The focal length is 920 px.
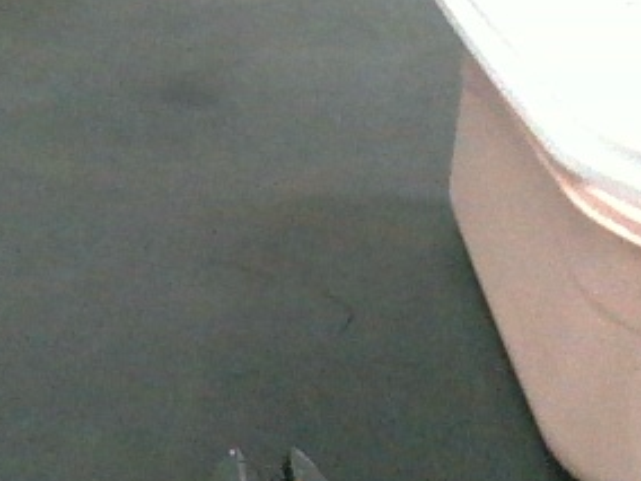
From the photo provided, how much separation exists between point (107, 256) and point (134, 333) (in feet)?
0.263

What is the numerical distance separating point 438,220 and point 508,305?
0.156 meters

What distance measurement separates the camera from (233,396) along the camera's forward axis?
0.434 m

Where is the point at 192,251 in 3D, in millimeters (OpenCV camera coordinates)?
(-77, 7, 546)

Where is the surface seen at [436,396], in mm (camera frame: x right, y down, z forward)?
(55, 76, 448)

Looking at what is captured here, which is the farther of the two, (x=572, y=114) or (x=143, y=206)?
(x=143, y=206)

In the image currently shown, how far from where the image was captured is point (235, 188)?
0.625 m

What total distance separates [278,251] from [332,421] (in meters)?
0.153

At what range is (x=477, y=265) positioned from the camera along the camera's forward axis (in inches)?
20.60

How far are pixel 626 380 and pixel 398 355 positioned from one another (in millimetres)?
144

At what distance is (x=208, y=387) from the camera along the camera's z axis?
1.436 feet

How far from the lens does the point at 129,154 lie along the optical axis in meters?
0.661

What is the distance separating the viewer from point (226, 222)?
58.1cm

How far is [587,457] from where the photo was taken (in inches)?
14.95

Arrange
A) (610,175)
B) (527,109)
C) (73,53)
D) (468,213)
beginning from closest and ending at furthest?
(610,175) → (527,109) → (468,213) → (73,53)

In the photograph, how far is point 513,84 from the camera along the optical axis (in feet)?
1.296

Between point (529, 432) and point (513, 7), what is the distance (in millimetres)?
201

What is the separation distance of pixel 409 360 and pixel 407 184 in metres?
0.209

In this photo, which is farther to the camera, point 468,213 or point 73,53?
point 73,53

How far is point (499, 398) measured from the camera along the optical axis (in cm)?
45.2

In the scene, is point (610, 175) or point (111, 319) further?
point (111, 319)

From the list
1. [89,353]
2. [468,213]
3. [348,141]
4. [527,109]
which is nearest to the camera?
[527,109]

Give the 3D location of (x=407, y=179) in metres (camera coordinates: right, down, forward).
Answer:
(0.059, -0.043, 0.659)
